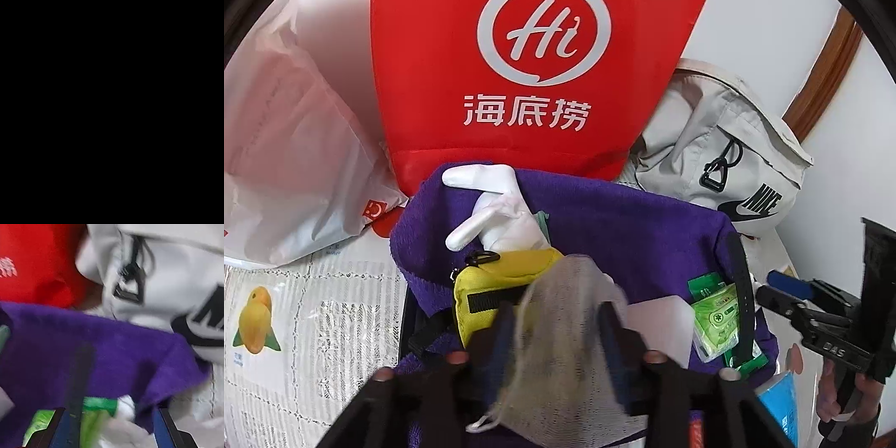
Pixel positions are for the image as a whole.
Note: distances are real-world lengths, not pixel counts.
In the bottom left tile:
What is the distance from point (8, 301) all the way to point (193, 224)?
0.266 m

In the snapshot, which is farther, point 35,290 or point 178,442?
point 35,290

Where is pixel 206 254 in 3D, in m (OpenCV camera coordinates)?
(0.074, -0.067, 0.147)

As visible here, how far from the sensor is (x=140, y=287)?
0.188 meters

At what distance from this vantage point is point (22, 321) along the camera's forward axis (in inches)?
10.91

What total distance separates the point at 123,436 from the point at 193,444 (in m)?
0.060

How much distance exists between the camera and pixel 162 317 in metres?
0.200

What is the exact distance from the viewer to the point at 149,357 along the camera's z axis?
20.8cm

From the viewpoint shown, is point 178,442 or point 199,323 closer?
point 178,442

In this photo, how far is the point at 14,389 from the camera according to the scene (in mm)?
216

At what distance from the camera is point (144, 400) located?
0.171 metres

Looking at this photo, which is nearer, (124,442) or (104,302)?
(124,442)

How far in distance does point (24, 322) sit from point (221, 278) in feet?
0.813

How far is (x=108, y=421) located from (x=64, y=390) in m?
0.086

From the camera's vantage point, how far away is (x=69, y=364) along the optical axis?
9.11 inches

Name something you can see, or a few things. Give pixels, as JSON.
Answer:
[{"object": "black strap", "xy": [78, 417]}]

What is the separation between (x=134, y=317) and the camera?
0.219 metres

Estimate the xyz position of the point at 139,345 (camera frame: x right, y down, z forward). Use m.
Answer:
(0.028, 0.009, 0.214)
